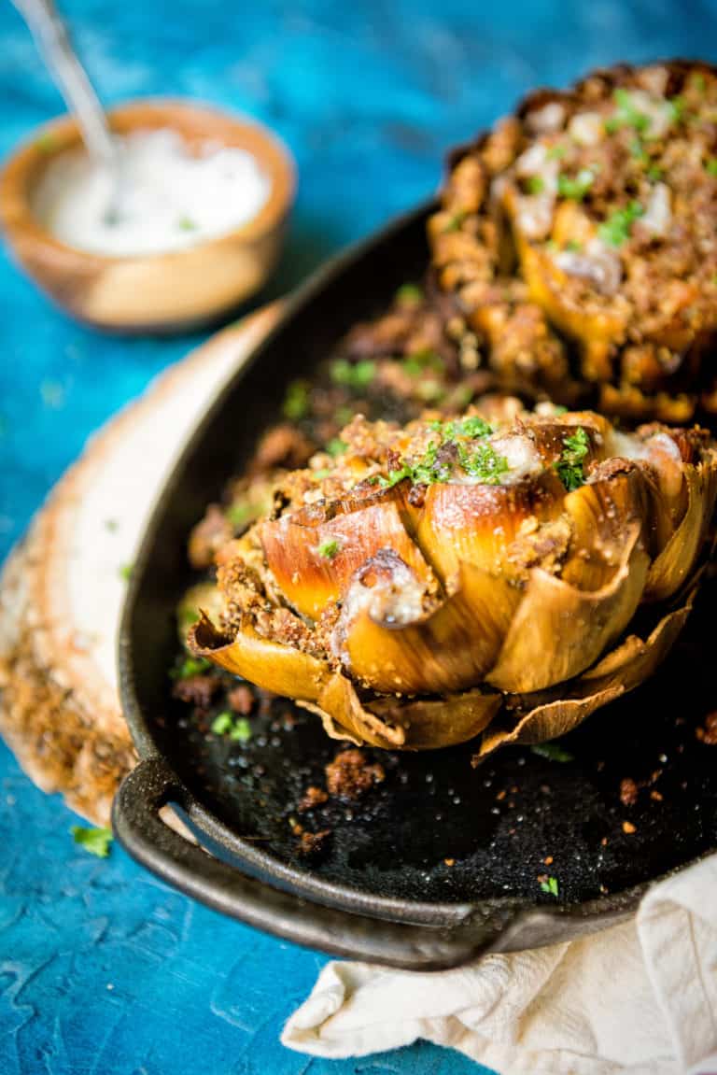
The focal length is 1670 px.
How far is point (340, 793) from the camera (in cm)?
35.1
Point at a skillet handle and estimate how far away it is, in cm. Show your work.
Pixel: (270, 898)
Edge pixels: (112, 815), (460, 963)
Apparent size = √((460 − 112)² + (963 − 815)²) = 378 px
Real size ≈ 6.9 cm
Distance from the camera = focal length × real size / apparent size = 1670 × 6.9 / 378 = 30.5 cm
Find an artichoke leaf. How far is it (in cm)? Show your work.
Pixel: (588, 688)
Edge pixels: (474, 761), (695, 591)
Apparent size = √((695 − 474)² + (761 − 591)²) = 279 px
Real size ≈ 5.4 cm
Distance from the camera = focal length × real size / apparent size = 1670 × 5.4 / 279 = 32.3 cm
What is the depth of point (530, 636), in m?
0.306
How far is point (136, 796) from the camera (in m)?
0.326
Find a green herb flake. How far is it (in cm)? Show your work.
Pixel: (573, 459)
Edge pixels: (568, 490), (580, 426)
Apparent size = √((580 − 568)² + (490 − 426)²) = 65 px
Real size ≈ 1.3 cm
Distance from the camera = focal length × real size / apparent size = 1670 × 1.3 / 65 = 33.4 cm
